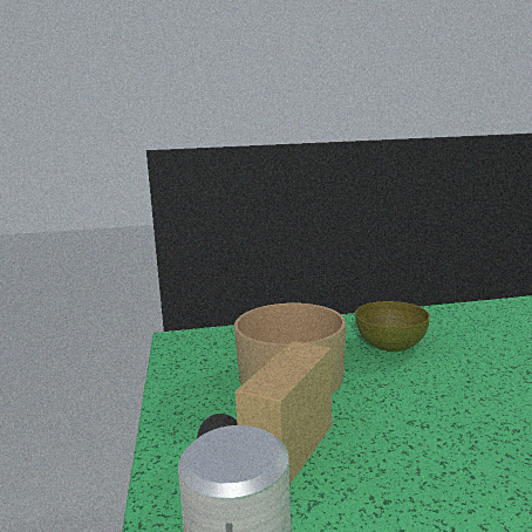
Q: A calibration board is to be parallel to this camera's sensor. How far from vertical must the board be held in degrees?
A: approximately 16 deg
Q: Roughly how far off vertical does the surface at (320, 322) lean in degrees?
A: approximately 1 deg
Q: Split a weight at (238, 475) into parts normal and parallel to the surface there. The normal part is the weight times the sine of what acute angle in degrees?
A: approximately 90 deg
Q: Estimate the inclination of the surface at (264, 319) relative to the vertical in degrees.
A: approximately 1 deg
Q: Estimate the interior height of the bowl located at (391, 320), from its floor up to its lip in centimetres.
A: approximately 3.5 centimeters
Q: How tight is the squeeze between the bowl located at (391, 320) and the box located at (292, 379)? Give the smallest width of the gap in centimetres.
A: approximately 15.9 centimeters
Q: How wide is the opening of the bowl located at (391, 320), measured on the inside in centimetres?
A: approximately 9.0 centimeters
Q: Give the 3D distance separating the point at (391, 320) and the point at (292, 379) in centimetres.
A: approximately 31.9 centimeters
